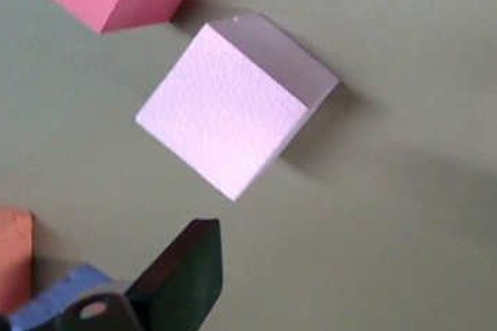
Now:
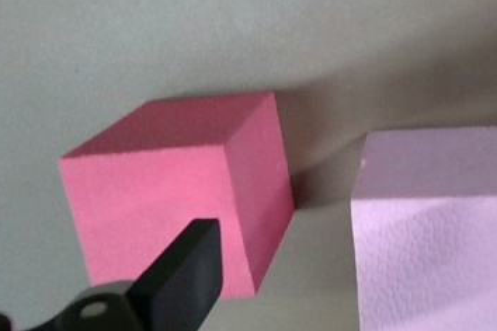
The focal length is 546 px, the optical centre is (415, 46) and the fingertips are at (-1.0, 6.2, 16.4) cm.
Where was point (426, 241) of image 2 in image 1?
[227, 85]
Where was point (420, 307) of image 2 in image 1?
[189, 123]
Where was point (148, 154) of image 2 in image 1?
out of view
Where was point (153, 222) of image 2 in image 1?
out of view
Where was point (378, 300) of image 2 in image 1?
[168, 99]
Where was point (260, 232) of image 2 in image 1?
[136, 3]
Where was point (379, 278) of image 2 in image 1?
[181, 85]
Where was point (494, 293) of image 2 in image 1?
[239, 153]
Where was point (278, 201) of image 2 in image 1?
[163, 2]
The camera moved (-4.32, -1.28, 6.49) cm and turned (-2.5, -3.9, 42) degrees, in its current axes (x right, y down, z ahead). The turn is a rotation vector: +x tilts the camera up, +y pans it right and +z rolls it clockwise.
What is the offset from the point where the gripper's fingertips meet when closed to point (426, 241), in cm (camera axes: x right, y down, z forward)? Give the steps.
In image 1: (227, 85)
Lens distortion: small
Corrected for the turn = (227, 85) rotated by (2.5, 3.9, -42) degrees = (329, 163)
Disparity in x = 329 - 426 = -97 px
Pixels from centre = 329 - 415 = -86 px
Depth = (focal length * move right - pixels from centre * move ahead) / disparity = (546 * (-4.32) - (-86) * 6.49) / (-97) = (-2358.72 - (-558.14)) / (-97) = -1800.58 / (-97) = 18.6 cm
Right of the camera = (x - centre x) * depth / focal length = (426 - 415) * 18.6 / 546 = 0.4 cm
Down from the camera = (y - centre y) * depth / focal length = (241 - 46) * 18.6 / 546 = 6.6 cm
From the fingertips = (right, down, depth) - fingertips = (0.4, 6.6, 18.6) - (-1.0, 6.2, 16.4) = (1.4, 0.4, 2.2) cm
If I closed now, would that point be between the fingertips? no
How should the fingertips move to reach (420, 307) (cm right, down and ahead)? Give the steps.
In image 1: (189, 123)
Lens distortion: small
Corrected for the turn = (189, 123) rotated by (2.5, 3.9, -42) degrees = (327, 214)
Disparity in x = 327 - 420 = -93 px
Pixels from centre = 327 - 415 = -88 px
Depth = (focal length * move right - pixels from centre * move ahead) / disparity = (546 * (-4.32) - (-88) * 6.49) / (-93) = (-2358.72 - (-571.12)) / (-93) = -1787.6 / (-93) = 19.2 cm
Right of the camera = (x - centre x) * depth / focal length = (420 - 415) * 19.2 / 546 = 0.2 cm
Down from the camera = (y - centre y) * depth / focal length = (307 - 46) * 19.2 / 546 = 9.2 cm
From the fingertips = (right, down, depth) - fingertips = (0.2, 9.2, 19.2) - (-1.0, 6.2, 16.4) = (1.2, 3.0, 2.8) cm
If I closed now, would that point be between the fingertips? no
